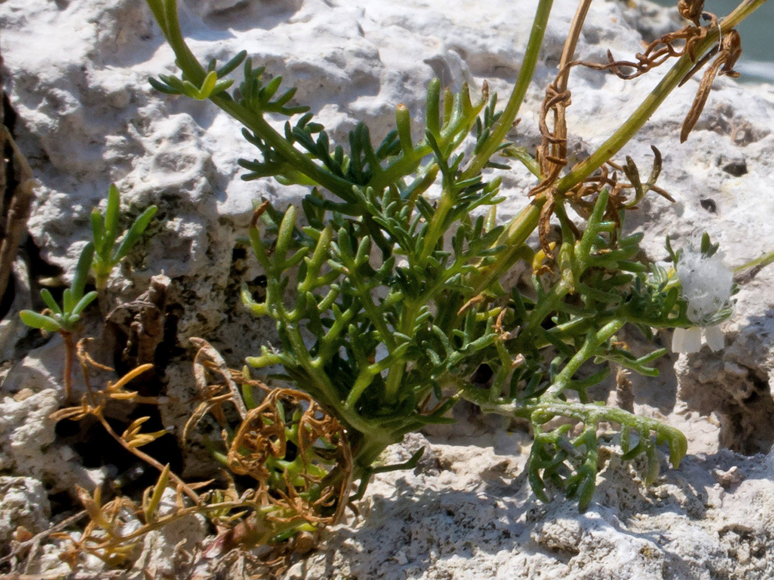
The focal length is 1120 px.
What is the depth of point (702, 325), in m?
0.272
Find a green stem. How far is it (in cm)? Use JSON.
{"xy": [583, 356], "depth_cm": 26.3}
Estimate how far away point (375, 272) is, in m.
0.262
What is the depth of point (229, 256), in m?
0.302
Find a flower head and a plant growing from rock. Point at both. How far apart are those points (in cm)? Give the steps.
Flower head: pixel (703, 298), depth ≈ 26.9 cm
Plant growing from rock: pixel (87, 263), depth ≈ 26.7 cm
Offset in the image plane ≈ 14.7 cm
Depth offset = 26.9 − 26.7 = 0.2 cm
Total distance = √(offset in the image plane² + depth offset²) = √(14.7² + 0.2²) = 14.7 cm
